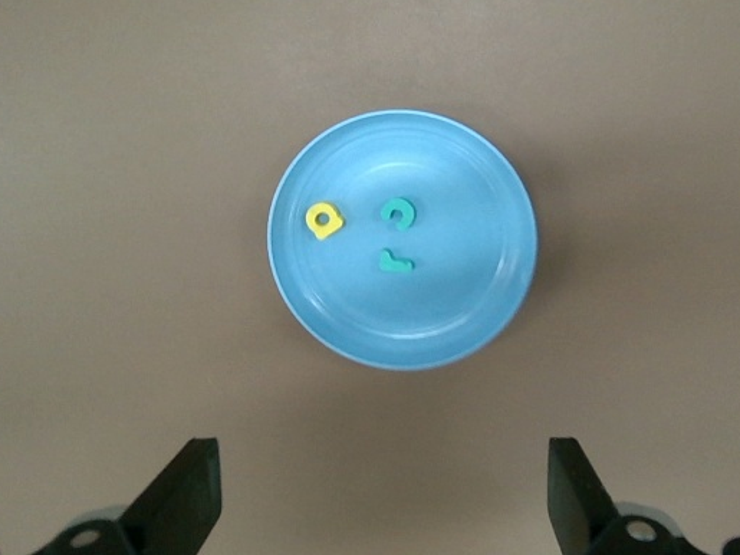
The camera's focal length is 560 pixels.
Measured across, the blue plate seen at (403, 291) comes to twenty centimetres.
